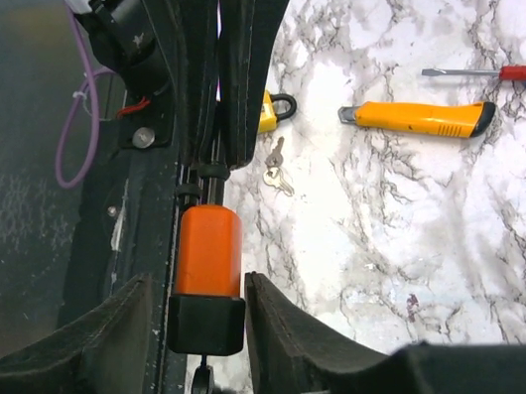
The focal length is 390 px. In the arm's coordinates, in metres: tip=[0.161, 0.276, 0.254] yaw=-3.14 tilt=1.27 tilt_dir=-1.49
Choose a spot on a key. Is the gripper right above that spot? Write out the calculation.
Key: at (273, 177)
Spot straight below the gripper: (270, 348)
Error right in the image ≈ 0.014 m
Error up in the image ≈ 0.180 m
Image right, in the arm's axes = (cos(yaw), sin(yaw)) = (cos(-3.14), sin(-3.14)) = (-1.000, -0.002)
Image up, in the arm's axes = (-sin(yaw), cos(yaw)) = (0.002, -1.000)
Move = error right · image right + error up · image up = 0.014 · (-1.000, -0.002) + 0.180 · (0.002, -1.000) = (-0.014, -0.180) m
New position = tip + move = (0.161, 0.276) + (-0.014, -0.180) = (0.147, 0.096) m
Distance to move = √((-0.014)² + (-0.180)²) = 0.181 m
Lined up (within 0.02 m)? 0.181 ≥ 0.02, so no
